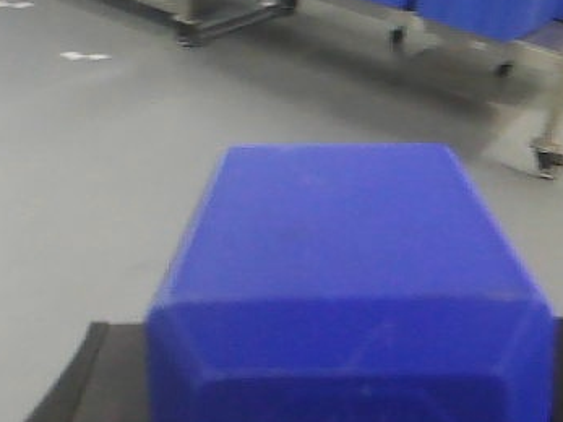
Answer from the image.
Input: Depth to pixel (125, 180), please. No need to be exact. Answer in a sentence.
Output: Pixel (125, 180) sits about 2.2 metres away.
Input: Say which is more distant from the camera: pixel (210, 190) or pixel (25, 93). Answer in a sentence.
Output: Pixel (25, 93) is further away.
Input: I need to know which of pixel (239, 245) and pixel (119, 232) is farther from the camera. Answer in a sentence.
Output: Pixel (119, 232) is further.
Input: Depth to pixel (445, 13), please. No need to be exact. Tell me briefly.
Output: 2.3 metres.
Input: Estimate how far from the lens pixel (171, 21) is. No need to be exact. Answer in a sentence.
Output: Pixel (171, 21) sits about 3.1 metres away.
Input: I'm wondering how far pixel (125, 180) is from pixel (171, 21). No need to be exact. Answer in a sentence.
Output: My estimate is 1.1 metres.
